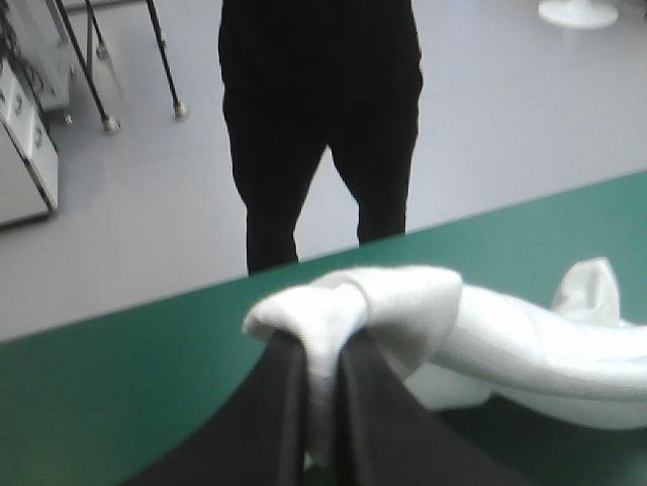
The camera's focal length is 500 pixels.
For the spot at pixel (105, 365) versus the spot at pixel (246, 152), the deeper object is the spot at pixel (246, 152).
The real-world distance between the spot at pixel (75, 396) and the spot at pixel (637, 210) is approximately 79.2 centimeters.
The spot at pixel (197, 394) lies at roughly 56.2 centimeters from the camera.
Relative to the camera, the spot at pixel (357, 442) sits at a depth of 6.8 centimeters.
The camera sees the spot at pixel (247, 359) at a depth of 58.8 centimeters.
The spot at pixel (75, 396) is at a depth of 56.9 centimeters.
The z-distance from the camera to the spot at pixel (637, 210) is 74.4 centimeters.
